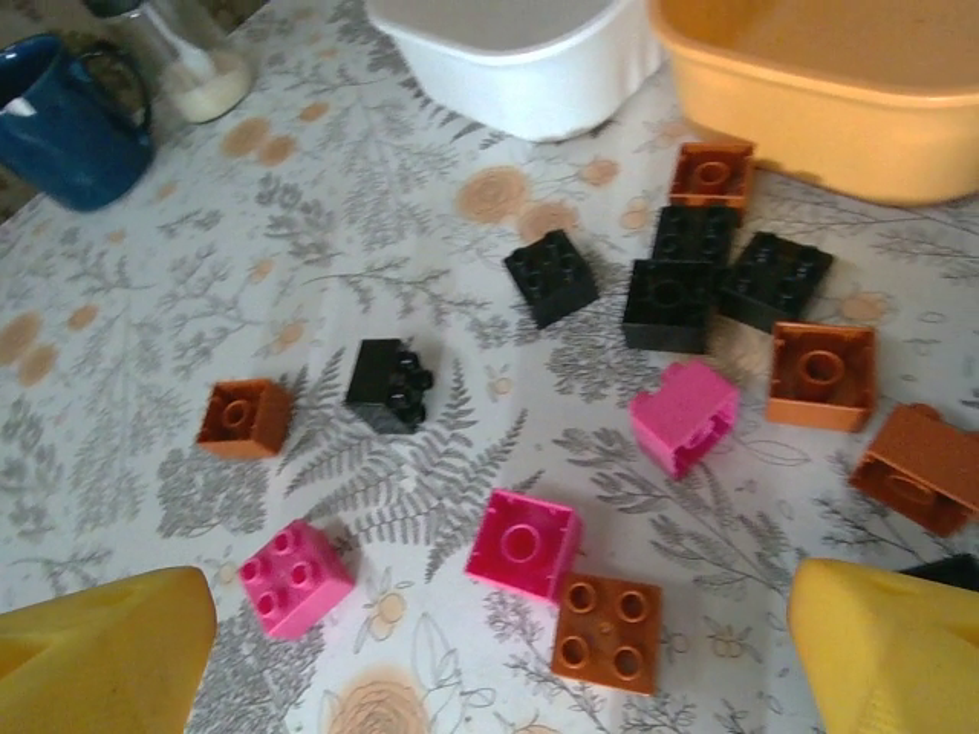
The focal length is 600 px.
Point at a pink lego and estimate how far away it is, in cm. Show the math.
Pixel: (523, 543)
Endpoints: (479, 528), (572, 559)
Apparent size = √((572 - 479)² + (559 - 528)²) = 98 px
Physical size ≈ 3.4 cm
Depth = focal length × physical size / apparent size = 600 × 3.4 / 98 = 20.8 cm
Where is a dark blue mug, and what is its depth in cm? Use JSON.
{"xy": [69, 100], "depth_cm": 38.2}
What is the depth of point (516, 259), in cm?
26.5
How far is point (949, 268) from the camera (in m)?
0.226
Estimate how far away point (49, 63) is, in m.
0.410
